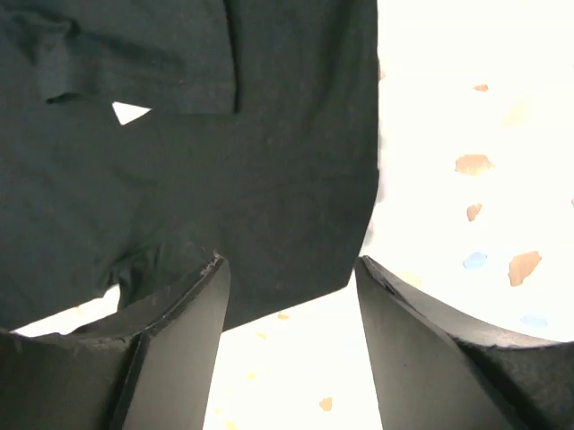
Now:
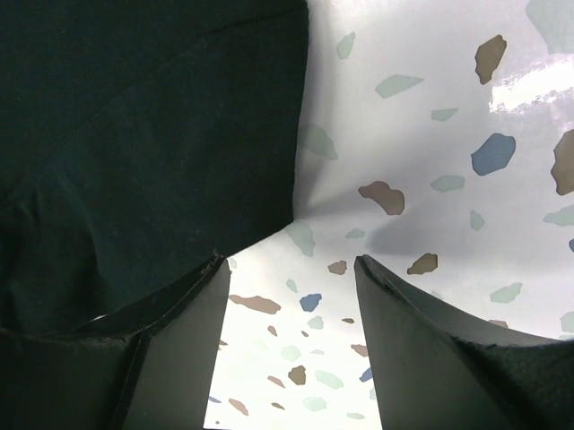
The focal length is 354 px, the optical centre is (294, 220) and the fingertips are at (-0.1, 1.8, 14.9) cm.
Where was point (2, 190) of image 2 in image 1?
[137, 240]
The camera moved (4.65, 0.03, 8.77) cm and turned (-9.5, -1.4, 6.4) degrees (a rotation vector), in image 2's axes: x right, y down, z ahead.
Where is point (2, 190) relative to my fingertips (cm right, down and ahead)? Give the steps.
Match in image 1: (137, 240)
Lens distortion: small
Corrected for the turn = (137, 240) rotated by (9.5, 1.4, -6.4) degrees = (147, 198)
Shift in x = 147 - 2 = 145 px
Pixels from centre = 147 - 294 = -147 px
Depth = (focal length * move right - pixels from centre * move ahead) / shift = (354 * 4.65 - (-147) * 8.77) / 145 = (1646.1 - (-1289.19)) / 145 = 2935.29 / 145 = 20.2 cm
Right of the camera: about -16.9 cm
Down from the camera: about -1.8 cm
Offset = (right, down, depth) - fingertips = (-16.9, -1.8, 20.2) - (-0.1, 1.8, 14.9) = (-16.8, -3.6, 5.3) cm
Is that point where the fingertips would close? no
